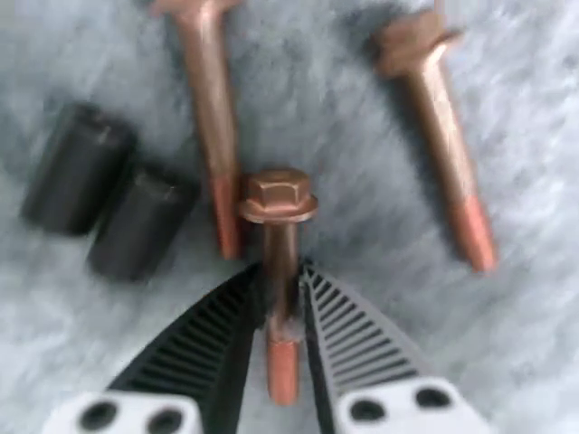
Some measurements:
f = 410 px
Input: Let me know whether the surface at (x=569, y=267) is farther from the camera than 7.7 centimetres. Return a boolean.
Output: True
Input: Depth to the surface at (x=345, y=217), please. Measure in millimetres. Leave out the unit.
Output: 125
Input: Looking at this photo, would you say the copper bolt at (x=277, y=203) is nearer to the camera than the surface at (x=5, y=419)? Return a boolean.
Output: True
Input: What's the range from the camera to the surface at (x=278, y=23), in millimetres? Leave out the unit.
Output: 107
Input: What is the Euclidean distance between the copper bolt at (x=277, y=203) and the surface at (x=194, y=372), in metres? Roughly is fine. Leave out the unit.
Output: 0.04
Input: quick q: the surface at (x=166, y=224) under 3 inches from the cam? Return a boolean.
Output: False
